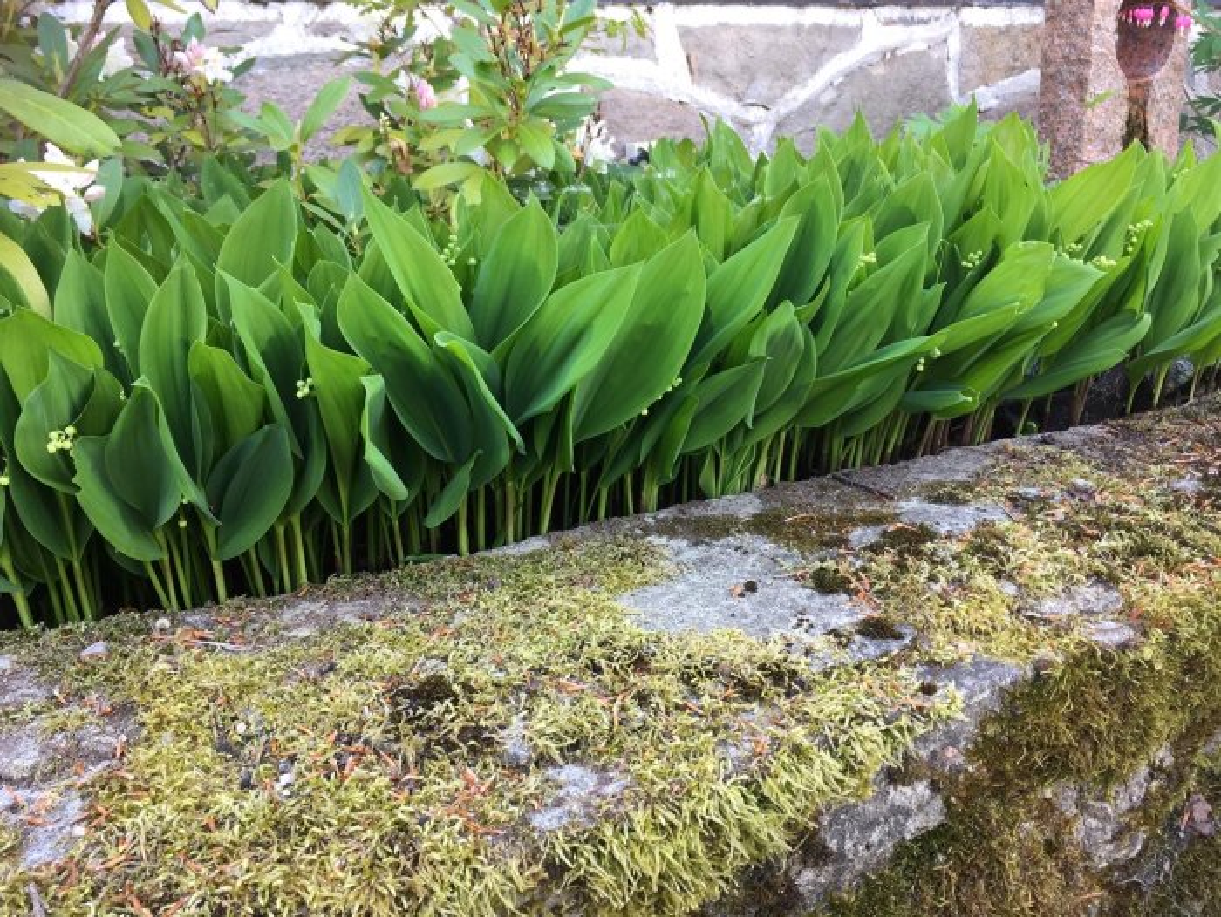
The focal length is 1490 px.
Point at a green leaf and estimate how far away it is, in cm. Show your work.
Location: (646, 342)
Edges: (590, 438), (698, 244)
Size in the image = √((698 − 590)² + (438 − 244)²) = 222 px
Actual size ≈ 17.9 cm
Depth = focal length × actual size ÷ size in the image = 1490 × 17.9 ÷ 222 = 120.1 cm
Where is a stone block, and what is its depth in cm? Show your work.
Location: (761, 58)
Edges: (689, 63), (859, 39)
Size in the image = √((859 − 689)² + (63 − 39)²) = 172 px
Actual size ≈ 34.3 cm
Depth = focal length × actual size ÷ size in the image = 1490 × 34.3 ÷ 172 = 297.1 cm
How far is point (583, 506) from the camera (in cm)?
133.9
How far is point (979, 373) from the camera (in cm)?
141.4
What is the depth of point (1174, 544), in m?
1.266
